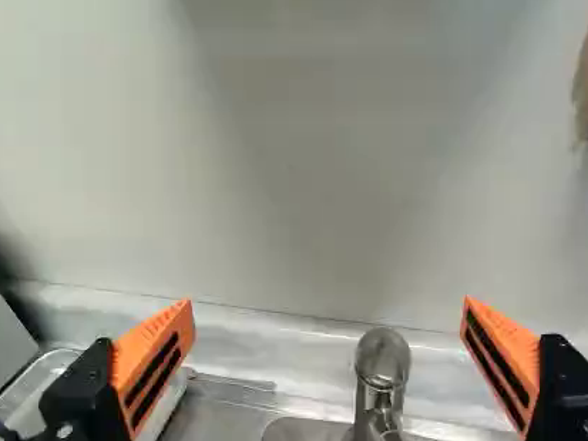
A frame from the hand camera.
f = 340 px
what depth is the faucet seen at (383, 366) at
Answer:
~268mm.
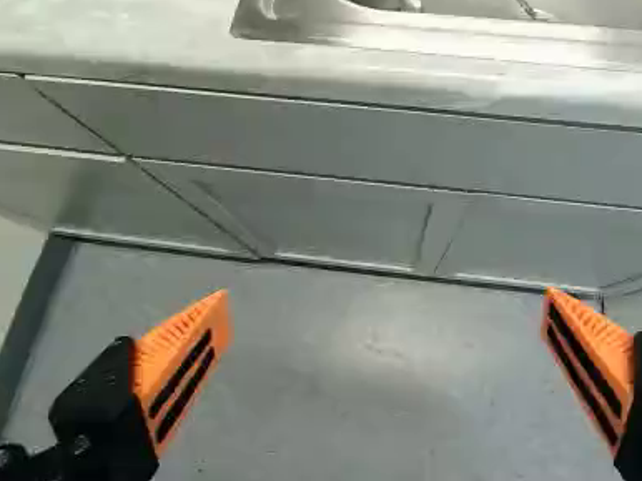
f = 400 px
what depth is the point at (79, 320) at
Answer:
~1177mm.
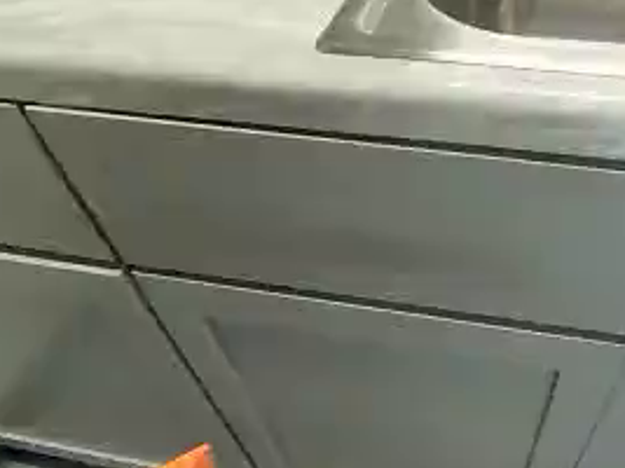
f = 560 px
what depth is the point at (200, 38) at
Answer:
~405mm.
